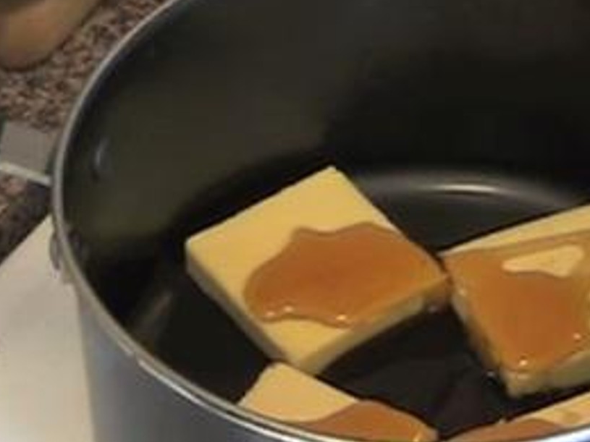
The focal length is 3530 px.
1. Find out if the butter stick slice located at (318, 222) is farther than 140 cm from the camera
no
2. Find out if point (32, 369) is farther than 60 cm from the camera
yes
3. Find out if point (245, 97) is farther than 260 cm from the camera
no
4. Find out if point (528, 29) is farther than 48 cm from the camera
yes
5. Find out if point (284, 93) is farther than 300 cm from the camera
no
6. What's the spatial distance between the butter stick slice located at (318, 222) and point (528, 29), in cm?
9.2 cm
